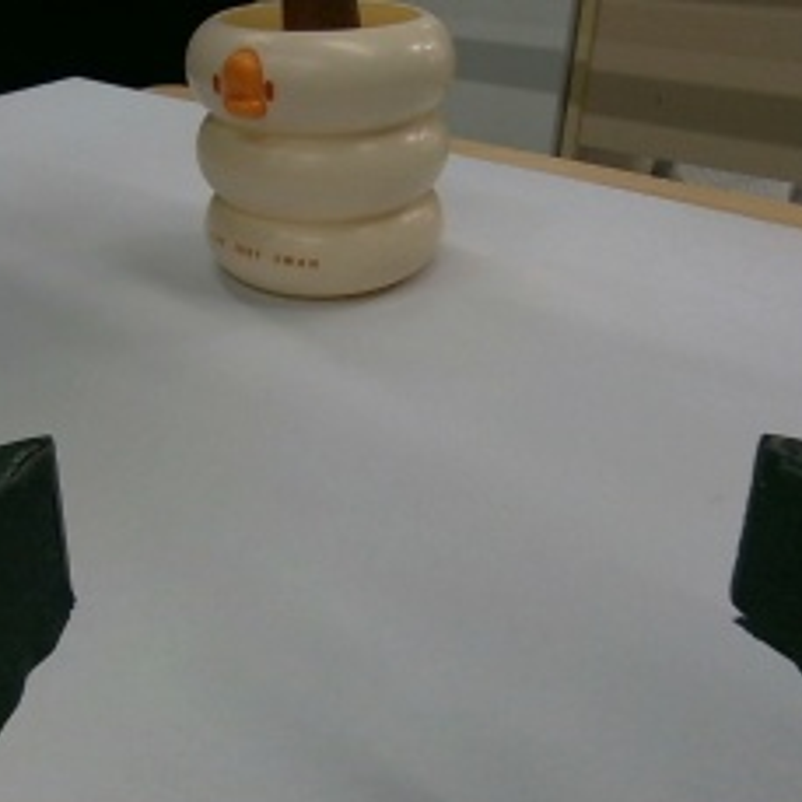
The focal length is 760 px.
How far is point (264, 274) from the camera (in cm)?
31.0
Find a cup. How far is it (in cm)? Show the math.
Position in the image: (323, 148)
Endpoints: (197, 148), (446, 148)
Apparent size = 446 - 197 = 249 px
Real size ≈ 9.8 cm
Distance = focal length · real size / apparent size = 760 · 9.8 / 249 = 29.9 cm
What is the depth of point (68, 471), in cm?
23.0
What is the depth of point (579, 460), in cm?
23.1
